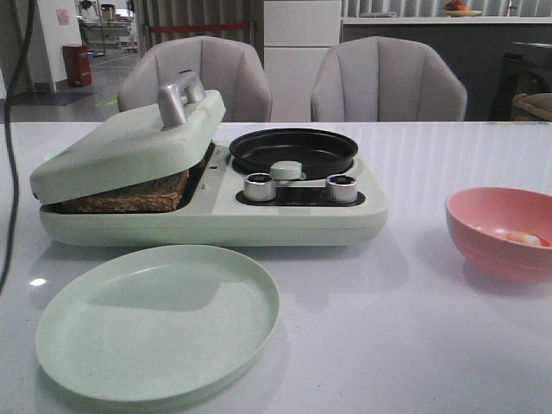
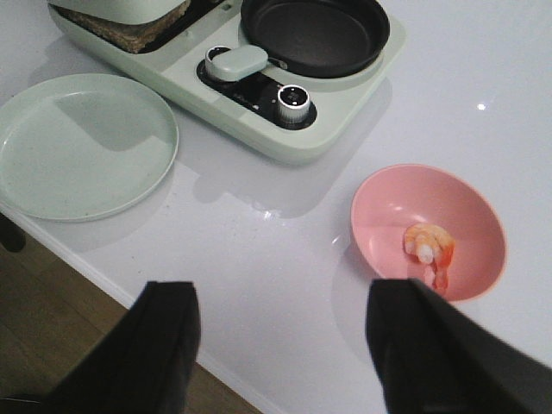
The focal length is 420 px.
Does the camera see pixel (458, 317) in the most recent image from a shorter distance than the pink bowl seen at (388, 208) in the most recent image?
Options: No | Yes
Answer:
Yes
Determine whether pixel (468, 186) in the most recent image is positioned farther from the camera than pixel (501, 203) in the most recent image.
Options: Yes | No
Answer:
No
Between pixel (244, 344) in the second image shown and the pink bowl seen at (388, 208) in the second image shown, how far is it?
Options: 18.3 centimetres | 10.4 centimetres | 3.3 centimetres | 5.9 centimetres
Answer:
18.3 centimetres
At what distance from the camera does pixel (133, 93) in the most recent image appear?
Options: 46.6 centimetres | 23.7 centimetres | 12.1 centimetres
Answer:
46.6 centimetres
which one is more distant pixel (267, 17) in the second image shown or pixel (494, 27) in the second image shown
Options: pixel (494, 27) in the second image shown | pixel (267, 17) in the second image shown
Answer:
pixel (494, 27) in the second image shown
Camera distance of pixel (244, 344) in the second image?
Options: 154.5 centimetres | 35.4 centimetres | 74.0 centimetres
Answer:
35.4 centimetres
